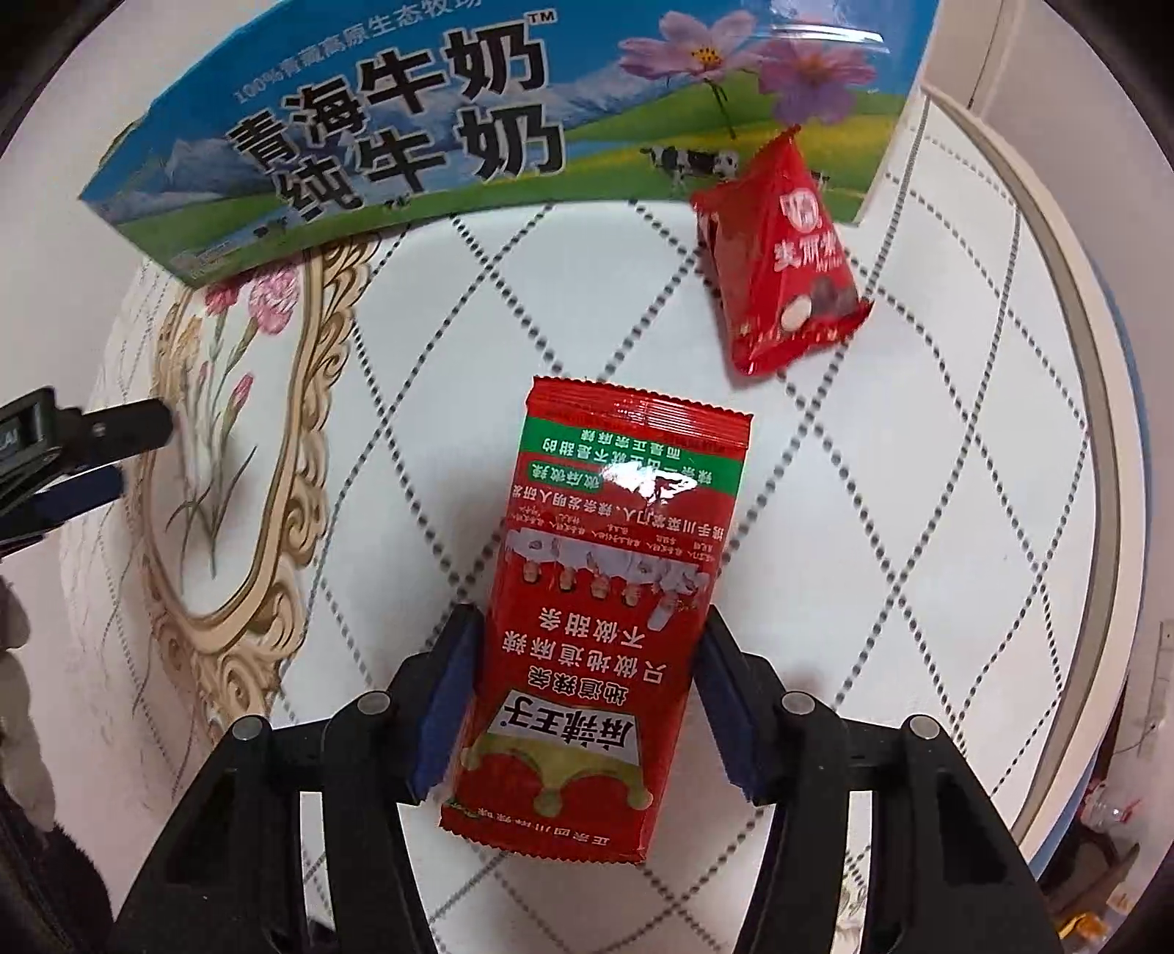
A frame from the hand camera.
| the red sachet near (625,481) real width | 4.8 centimeters |
